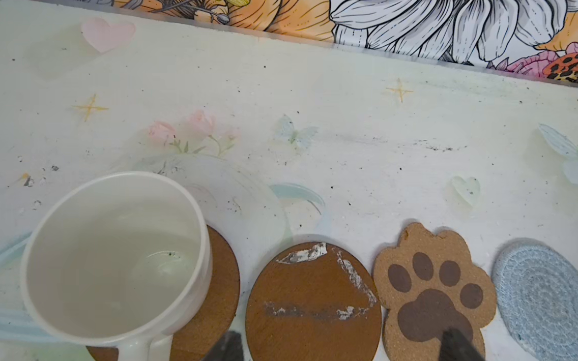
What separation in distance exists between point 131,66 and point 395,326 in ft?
1.149

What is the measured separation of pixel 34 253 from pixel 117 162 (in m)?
0.157

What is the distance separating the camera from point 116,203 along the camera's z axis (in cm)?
22.2

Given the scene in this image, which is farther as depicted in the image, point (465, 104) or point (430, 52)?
point (430, 52)

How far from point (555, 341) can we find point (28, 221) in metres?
0.452

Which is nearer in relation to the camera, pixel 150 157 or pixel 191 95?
pixel 150 157

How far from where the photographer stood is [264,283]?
0.286 m

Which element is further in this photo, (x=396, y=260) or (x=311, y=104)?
(x=311, y=104)

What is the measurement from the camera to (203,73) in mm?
385

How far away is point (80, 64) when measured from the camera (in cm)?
37.7

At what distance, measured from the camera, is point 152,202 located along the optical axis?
8.99 inches

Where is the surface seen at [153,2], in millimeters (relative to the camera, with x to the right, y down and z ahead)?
(-156, -198, 426)

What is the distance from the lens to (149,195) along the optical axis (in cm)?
22.1

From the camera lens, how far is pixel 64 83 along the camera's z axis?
1.202ft

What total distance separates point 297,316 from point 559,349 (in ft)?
0.777

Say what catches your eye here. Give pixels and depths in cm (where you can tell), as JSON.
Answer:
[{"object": "paw coaster", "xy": [436, 295], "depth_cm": 29.3}, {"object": "brown disc coaster", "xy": [210, 311], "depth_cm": 27.5}, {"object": "white mug", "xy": [115, 264]}]

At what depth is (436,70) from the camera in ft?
1.372

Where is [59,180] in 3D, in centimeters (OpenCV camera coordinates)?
(-18.8, -0.1, 32.4)
